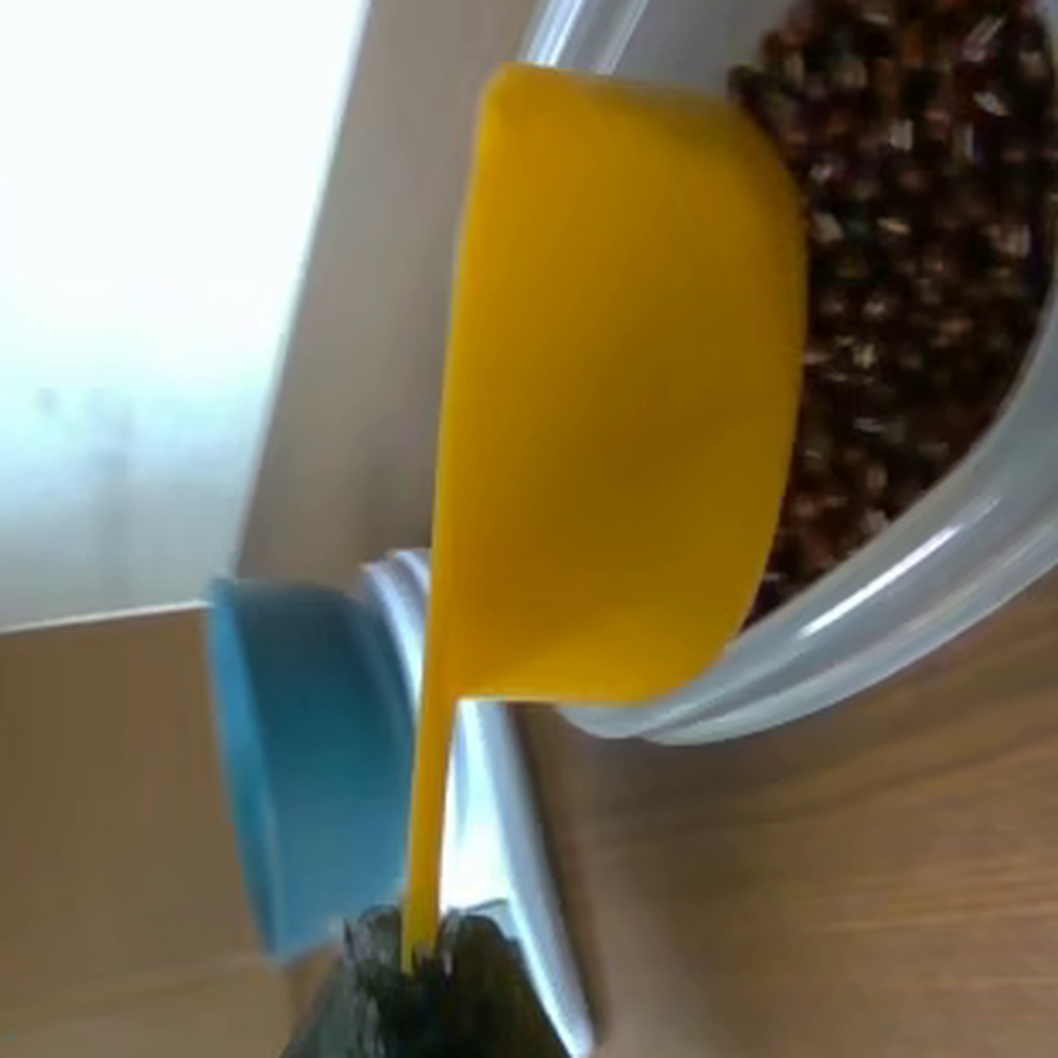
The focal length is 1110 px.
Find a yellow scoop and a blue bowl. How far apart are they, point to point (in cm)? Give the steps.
Yellow scoop: pixel (631, 290), depth ≈ 9.8 cm
Blue bowl: pixel (304, 661), depth ≈ 42.9 cm
Difference across the image ≈ 9.4 cm
Depth difference = 42.9 − 9.8 = 33.1 cm
Straight-line distance = √(difference across the image² + depth difference²) = √(9.4² + 33.1²) = 34.4 cm
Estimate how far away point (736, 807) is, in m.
0.297
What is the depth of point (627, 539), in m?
0.099
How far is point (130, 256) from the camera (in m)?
0.689
